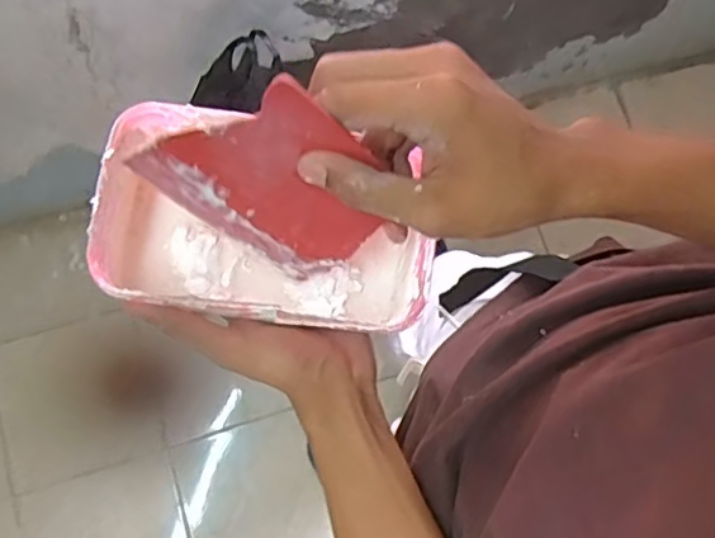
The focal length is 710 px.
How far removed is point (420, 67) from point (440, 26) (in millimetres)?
995

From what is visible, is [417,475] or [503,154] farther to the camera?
[417,475]

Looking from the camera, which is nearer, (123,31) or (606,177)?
(606,177)

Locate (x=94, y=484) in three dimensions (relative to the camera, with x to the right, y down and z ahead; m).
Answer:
(-0.532, 0.434, 1.433)

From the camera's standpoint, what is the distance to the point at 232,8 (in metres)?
0.989

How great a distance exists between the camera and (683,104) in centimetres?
171.4

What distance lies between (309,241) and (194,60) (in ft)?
2.540

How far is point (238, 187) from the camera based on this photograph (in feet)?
1.169

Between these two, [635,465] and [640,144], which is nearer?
[635,465]

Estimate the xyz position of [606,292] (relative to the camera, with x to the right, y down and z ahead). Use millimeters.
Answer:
(146, 14, 414)

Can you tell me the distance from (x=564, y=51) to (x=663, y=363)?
1329mm

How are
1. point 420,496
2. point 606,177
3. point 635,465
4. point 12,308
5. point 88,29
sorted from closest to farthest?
point 635,465 < point 606,177 < point 420,496 < point 88,29 < point 12,308

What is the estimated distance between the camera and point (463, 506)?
0.395 meters

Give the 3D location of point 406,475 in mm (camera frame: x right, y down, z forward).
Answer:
(29, 121, 416)

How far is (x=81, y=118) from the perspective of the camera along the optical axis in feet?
3.818

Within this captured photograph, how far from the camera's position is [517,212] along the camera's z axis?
1.063 ft

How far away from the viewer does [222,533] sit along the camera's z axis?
1.390 meters

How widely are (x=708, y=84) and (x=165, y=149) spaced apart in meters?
1.723

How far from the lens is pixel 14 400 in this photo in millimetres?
1453

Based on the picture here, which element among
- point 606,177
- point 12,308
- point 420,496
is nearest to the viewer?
point 606,177

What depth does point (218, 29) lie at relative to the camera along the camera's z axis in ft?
3.354

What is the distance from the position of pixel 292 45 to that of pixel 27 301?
787mm

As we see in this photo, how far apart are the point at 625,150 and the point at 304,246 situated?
17.2cm
